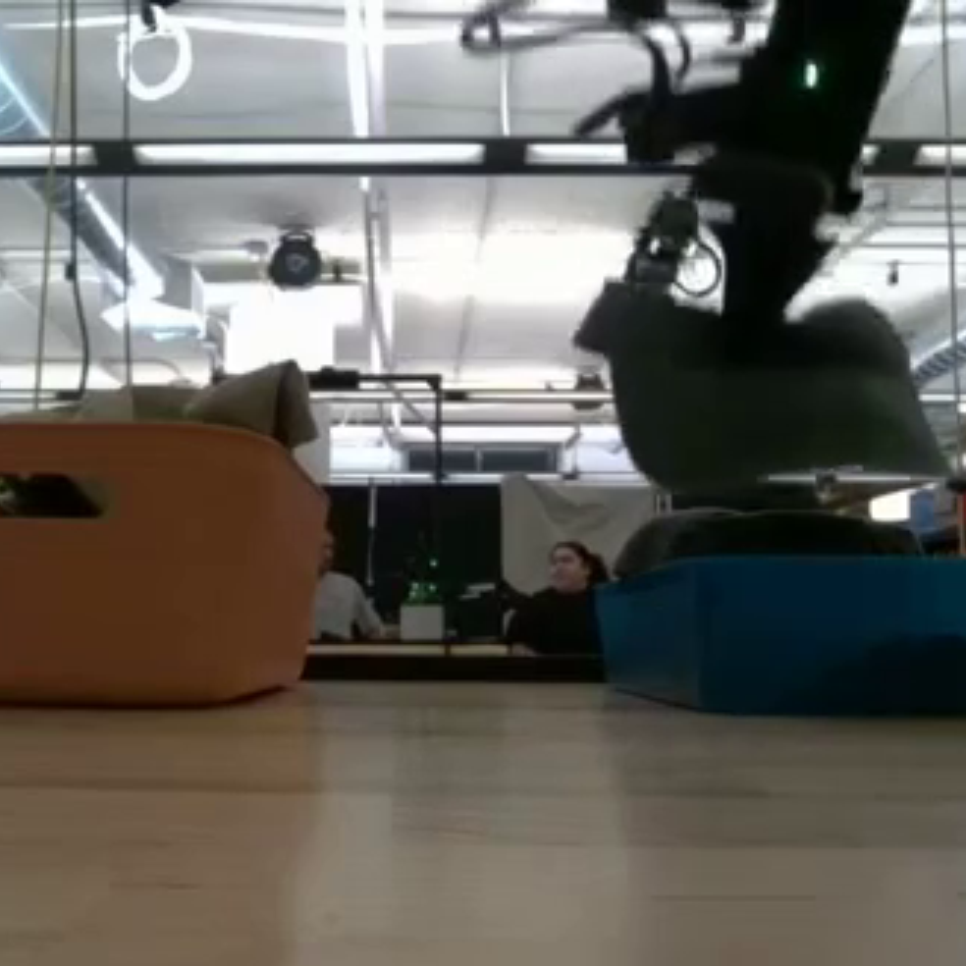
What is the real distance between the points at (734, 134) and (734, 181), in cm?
6.9
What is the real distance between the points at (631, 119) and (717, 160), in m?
0.074
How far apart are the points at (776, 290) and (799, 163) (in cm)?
9.5
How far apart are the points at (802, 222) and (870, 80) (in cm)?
9.7
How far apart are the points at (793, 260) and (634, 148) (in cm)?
9.4
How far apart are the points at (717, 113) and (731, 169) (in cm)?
7.3
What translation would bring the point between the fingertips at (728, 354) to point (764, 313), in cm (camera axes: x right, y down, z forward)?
0.9, -1.6, -2.4
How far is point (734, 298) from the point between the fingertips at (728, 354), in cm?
3.2
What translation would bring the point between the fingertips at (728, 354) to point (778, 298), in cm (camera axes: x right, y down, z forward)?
1.3, -2.1, -3.2
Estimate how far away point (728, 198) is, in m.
0.395
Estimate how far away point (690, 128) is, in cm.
45.6
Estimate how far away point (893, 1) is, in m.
0.411
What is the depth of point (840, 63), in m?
0.419
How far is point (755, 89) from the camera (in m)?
0.437
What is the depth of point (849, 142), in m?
0.435
